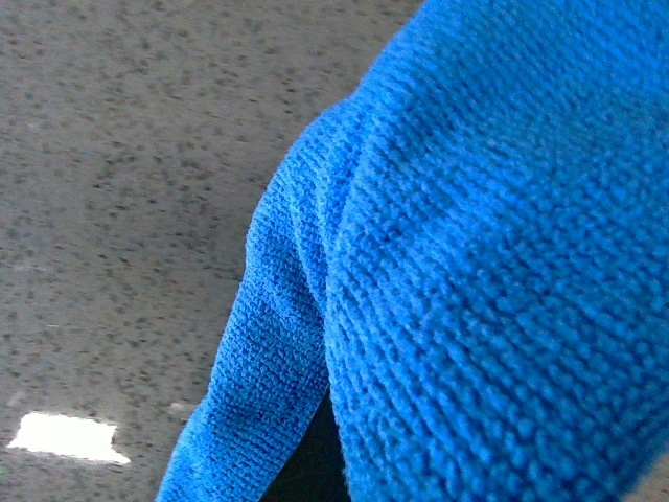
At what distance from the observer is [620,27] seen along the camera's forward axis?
78mm

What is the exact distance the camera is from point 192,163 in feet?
0.47

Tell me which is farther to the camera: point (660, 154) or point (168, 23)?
point (168, 23)

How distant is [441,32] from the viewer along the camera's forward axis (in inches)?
3.20

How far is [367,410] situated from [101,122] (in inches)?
5.61

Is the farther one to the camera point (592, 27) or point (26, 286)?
point (26, 286)

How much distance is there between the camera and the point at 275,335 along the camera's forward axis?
3.96 inches

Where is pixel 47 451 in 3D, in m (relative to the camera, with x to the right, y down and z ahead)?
(-0.107, 0.072, 0.153)

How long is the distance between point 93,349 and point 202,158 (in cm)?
8.0

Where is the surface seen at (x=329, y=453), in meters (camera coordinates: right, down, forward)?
(-0.001, 0.030, 0.063)

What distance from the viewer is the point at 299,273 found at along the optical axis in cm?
9.3

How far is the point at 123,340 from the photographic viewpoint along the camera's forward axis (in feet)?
0.48

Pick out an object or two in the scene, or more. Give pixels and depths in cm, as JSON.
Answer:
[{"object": "towel", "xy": [492, 263], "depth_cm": 6.0}]

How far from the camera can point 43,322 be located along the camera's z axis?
15.2 cm

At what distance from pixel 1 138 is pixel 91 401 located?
0.10 m

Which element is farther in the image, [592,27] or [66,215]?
[66,215]

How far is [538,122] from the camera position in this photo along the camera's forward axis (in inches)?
2.88
